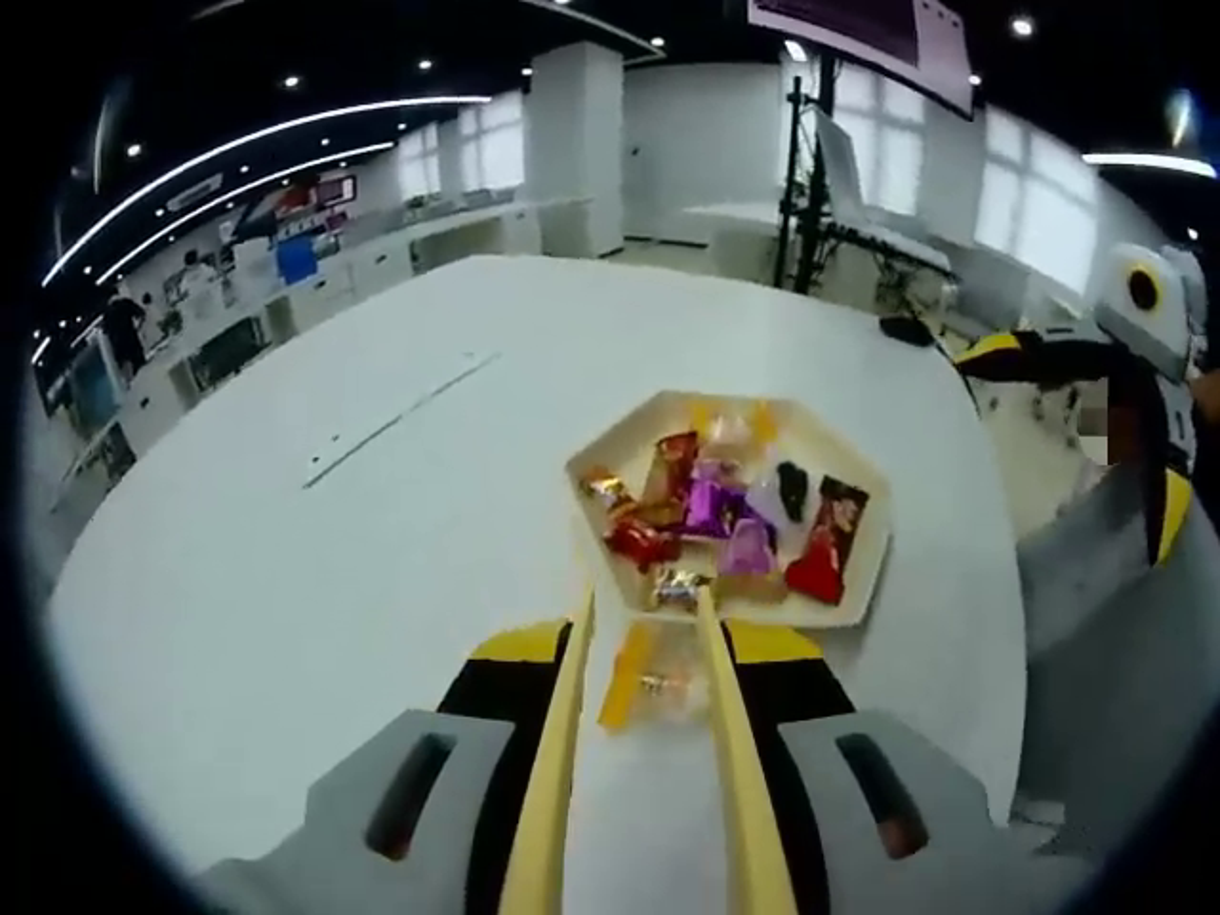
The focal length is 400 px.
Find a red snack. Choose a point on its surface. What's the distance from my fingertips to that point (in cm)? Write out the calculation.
Where the fingertips would meet: at (632, 607), depth ≈ 12.4 cm
Red snack: at (633, 538), depth ≈ 22.5 cm
Forward = object depth - fingertip depth = 22.5 - 12.4 = 10.1 cm
Right of the fingertips ≈ -0.1 cm
Down from the fingertips ≈ -0.2 cm
Total distance = √(forward² + right² + down²) = √(10.1² + (-0.1)² + (-0.2)²) = 10.1 cm
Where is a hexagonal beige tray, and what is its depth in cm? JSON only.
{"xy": [807, 443], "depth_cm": 30.1}
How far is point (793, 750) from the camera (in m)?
0.051
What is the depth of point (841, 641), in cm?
18.9
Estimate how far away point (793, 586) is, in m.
0.207
